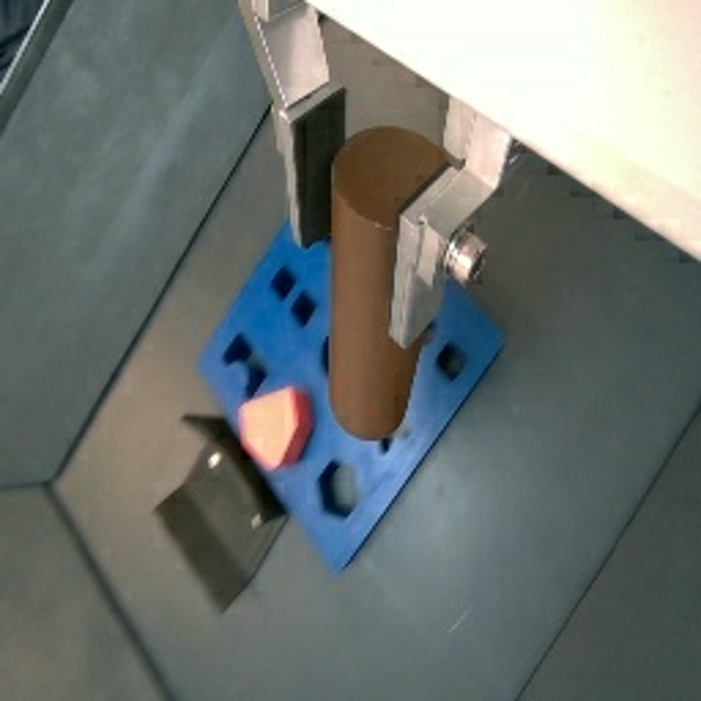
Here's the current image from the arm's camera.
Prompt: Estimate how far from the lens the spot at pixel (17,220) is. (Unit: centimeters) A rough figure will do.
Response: 48

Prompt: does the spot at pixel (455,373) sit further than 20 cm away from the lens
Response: Yes

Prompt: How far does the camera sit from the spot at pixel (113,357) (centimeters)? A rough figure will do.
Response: 55

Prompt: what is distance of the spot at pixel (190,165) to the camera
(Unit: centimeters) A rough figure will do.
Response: 52

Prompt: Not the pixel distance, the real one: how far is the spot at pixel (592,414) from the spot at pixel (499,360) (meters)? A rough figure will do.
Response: 0.09

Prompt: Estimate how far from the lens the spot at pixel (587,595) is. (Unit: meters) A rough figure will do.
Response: 0.38

